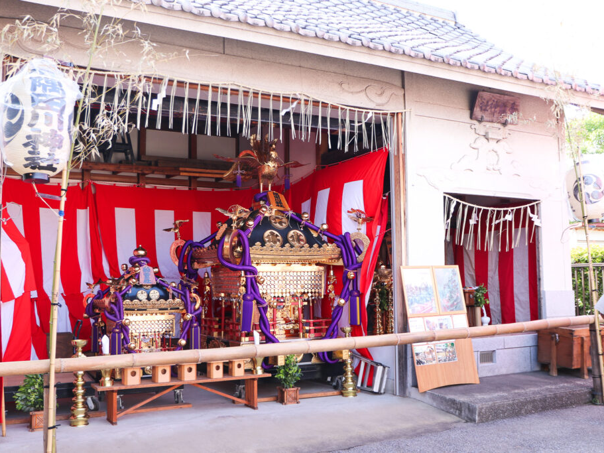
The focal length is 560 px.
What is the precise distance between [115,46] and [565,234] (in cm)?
603

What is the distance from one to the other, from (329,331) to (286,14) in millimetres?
3565

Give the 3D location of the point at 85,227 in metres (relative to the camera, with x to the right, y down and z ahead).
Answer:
(-3.02, 0.01, 7.70)

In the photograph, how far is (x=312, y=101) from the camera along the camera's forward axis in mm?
6047

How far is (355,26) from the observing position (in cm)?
658

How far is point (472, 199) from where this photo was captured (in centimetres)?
865

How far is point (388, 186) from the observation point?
702cm

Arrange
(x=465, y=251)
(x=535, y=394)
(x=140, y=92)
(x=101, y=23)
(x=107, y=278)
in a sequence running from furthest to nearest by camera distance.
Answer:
(x=465, y=251) > (x=107, y=278) > (x=535, y=394) > (x=101, y=23) > (x=140, y=92)

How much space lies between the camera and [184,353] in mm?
4153

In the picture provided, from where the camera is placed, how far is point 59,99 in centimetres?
314

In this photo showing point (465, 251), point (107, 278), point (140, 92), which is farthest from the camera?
point (465, 251)

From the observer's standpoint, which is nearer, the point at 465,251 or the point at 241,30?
the point at 241,30

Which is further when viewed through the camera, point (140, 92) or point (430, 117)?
point (430, 117)

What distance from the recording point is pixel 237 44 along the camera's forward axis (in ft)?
18.7

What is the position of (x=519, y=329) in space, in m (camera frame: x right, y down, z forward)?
(2.19, 1.04, 5.64)

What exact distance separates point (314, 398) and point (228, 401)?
0.98m

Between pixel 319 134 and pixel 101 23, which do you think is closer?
pixel 101 23

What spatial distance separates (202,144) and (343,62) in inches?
138

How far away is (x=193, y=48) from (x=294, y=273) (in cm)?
294

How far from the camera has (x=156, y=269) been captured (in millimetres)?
6444

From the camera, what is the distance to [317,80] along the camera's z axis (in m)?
6.12

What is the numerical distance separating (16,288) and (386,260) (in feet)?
15.3

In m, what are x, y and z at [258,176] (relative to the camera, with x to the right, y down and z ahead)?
(-0.58, -0.68, 7.48)
